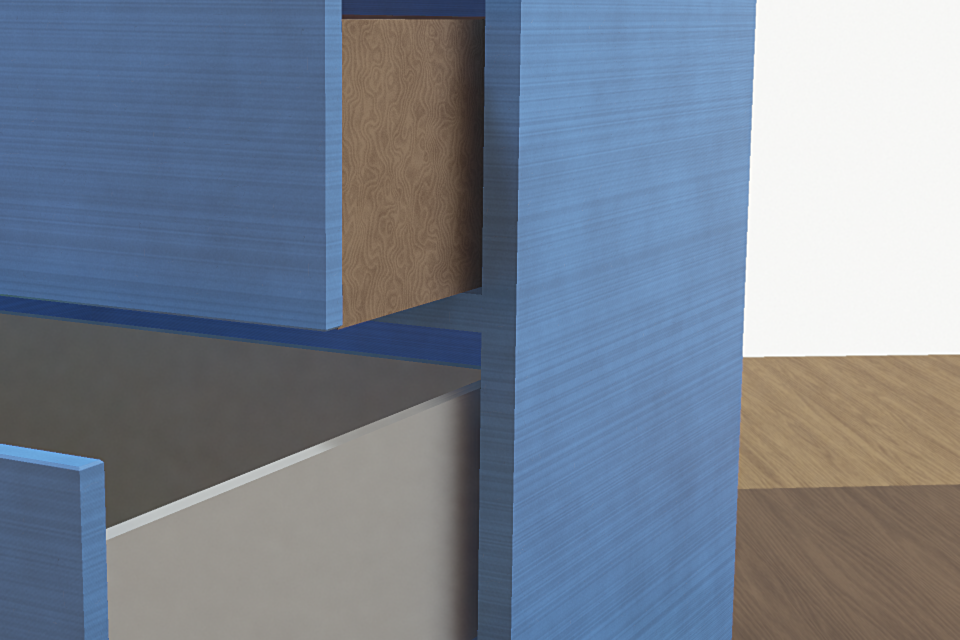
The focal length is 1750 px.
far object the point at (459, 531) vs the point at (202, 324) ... the point at (202, 324)
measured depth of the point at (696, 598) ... 102.6 cm
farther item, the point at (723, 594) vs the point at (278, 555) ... the point at (723, 594)
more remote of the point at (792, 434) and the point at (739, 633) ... the point at (792, 434)
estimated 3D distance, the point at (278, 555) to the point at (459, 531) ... 15.2 cm
